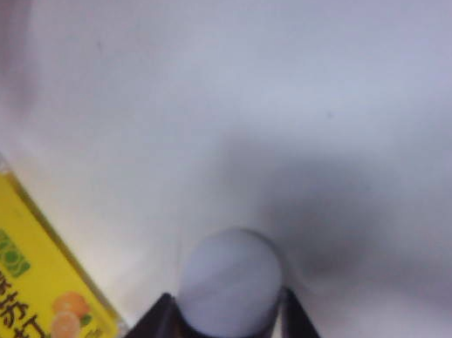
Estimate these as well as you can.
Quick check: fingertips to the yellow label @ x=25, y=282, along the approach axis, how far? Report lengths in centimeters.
Close to 4 centimeters.
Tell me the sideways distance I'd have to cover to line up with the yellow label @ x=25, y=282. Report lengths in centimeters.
It comes to 8 centimeters left.
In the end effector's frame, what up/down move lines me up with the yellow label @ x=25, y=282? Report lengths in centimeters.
Go 4 centimeters down.
